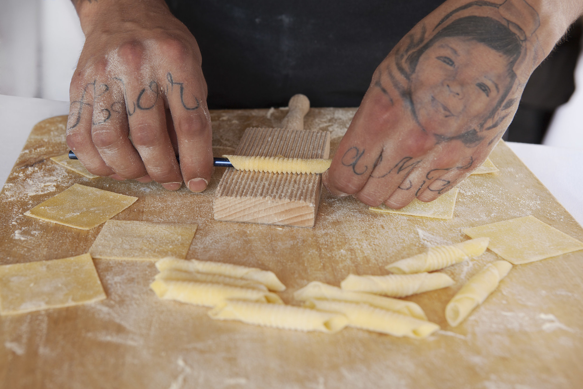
I want to know how far the pasta dough square at x=81, y=207 is from the camera.
a) 35.8 centimetres b) 74.8 centimetres c) 156.2 centimetres d) 17.2 centimetres
a
Roughly how far is the spot at x=37, y=43 from the rolled garganelli tube at x=280, y=316 in the actual scene?
a) 50.5 centimetres b) 29.5 centimetres
b
Which of the rolled garganelli tube at x=280, y=316 and the blue metal rod is at the greater distance from the camera?
a) the rolled garganelli tube b) the blue metal rod
b
Looking at this photo, what's the depth of the spot at x=245, y=99?
a) 107.9 centimetres b) 50.9 centimetres c) 24.0 centimetres
b
